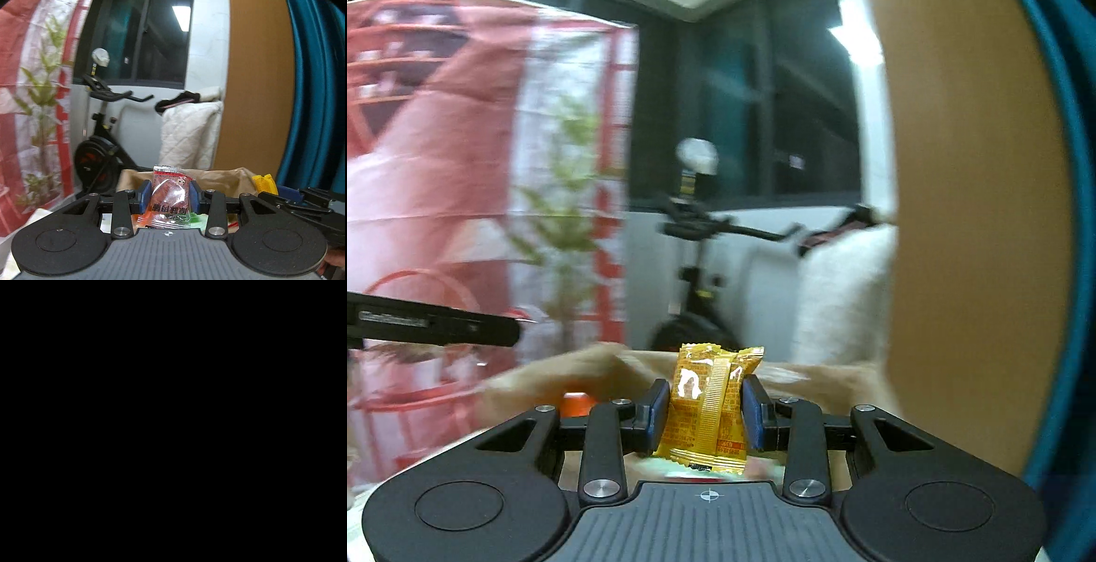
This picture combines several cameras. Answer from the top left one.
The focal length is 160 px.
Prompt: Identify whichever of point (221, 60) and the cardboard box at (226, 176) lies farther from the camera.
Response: Point (221, 60)

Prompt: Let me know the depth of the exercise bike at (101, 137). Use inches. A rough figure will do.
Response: Approximately 45in

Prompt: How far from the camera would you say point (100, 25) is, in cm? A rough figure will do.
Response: Approximately 133cm

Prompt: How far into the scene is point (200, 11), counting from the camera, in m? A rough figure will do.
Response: Approximately 1.04m

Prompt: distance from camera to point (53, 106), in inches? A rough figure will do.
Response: Approximately 28in

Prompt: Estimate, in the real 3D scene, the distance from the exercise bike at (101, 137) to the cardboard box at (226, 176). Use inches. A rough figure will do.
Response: Approximately 40in

